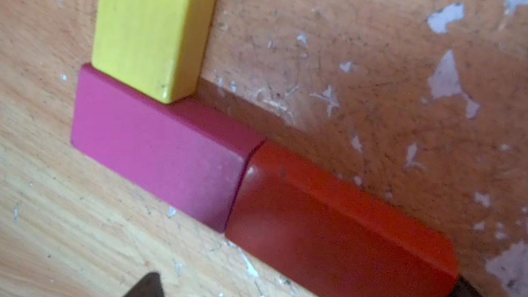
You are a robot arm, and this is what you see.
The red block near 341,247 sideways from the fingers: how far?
right by 0.4 in
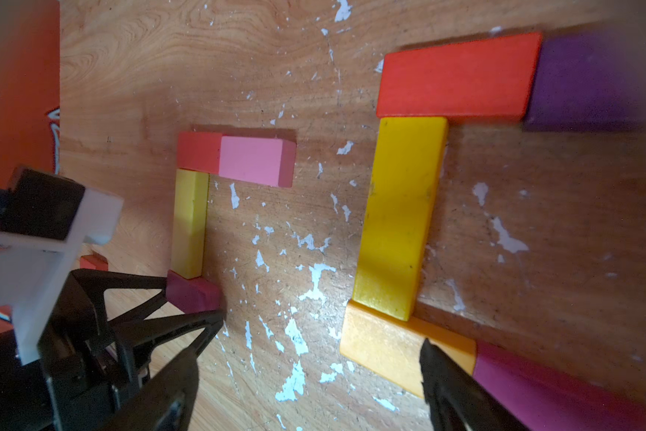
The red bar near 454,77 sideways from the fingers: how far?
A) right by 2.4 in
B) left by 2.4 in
A) right by 2.4 in
